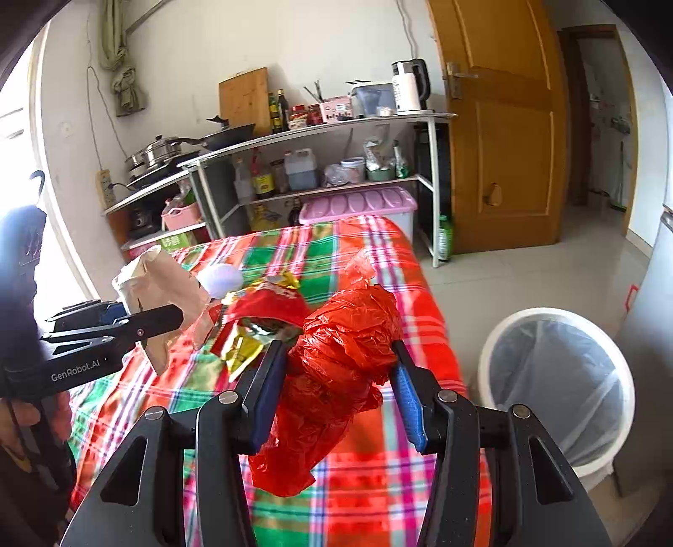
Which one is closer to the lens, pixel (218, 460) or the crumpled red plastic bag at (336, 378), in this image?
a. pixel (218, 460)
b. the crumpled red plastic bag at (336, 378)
a

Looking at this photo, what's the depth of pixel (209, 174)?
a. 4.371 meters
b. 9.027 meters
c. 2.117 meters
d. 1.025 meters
d

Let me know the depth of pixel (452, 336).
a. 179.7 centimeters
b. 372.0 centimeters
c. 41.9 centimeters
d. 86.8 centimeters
d

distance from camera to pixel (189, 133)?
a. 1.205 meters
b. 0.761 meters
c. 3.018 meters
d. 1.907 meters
a

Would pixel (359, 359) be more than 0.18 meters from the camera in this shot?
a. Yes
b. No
b

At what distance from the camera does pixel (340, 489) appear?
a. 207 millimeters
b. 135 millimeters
b

